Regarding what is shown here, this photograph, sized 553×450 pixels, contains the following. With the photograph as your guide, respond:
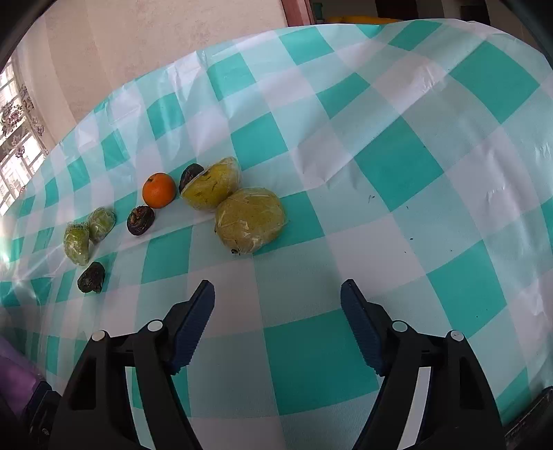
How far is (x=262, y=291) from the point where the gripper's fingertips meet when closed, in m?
0.016

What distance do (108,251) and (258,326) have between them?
225 mm

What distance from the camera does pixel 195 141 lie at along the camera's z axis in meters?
0.256

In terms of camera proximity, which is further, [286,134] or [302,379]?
[286,134]

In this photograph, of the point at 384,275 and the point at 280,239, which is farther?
the point at 280,239

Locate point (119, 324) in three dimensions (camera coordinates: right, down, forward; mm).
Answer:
(-145, 86, 139)

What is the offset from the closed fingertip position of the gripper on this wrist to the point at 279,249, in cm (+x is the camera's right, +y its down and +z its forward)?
(-0.1, -2.2, 3.0)

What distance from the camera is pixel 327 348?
0.106 meters

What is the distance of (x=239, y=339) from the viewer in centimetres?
12.0

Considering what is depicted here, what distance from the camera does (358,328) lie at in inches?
3.31

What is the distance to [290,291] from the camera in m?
0.135

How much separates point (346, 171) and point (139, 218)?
8.69 inches

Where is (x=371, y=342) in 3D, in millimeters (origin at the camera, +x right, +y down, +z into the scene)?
(36, 44, 70)

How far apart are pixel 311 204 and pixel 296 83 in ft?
0.526

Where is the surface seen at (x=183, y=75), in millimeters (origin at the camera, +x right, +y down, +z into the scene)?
(-136, -219, 223)

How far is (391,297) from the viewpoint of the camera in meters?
0.116

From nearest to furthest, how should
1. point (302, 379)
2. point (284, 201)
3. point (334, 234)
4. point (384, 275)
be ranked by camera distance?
point (302, 379)
point (384, 275)
point (334, 234)
point (284, 201)

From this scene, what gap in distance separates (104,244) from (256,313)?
24.9 centimetres

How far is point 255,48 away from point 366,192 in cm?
23.7

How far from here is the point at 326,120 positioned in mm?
194

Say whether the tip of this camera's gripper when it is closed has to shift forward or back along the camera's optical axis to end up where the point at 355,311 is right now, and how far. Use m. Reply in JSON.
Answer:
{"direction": "back", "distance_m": 0.039}

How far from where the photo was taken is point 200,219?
0.202 meters

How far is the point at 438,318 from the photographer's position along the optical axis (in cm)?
9.7

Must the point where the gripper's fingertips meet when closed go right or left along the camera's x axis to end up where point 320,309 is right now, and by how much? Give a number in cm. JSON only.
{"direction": "right", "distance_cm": 2.5}

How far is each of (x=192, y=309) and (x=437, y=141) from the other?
6.92 inches

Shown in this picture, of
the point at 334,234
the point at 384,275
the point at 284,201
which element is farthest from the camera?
the point at 284,201

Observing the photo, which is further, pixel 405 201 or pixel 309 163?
pixel 309 163
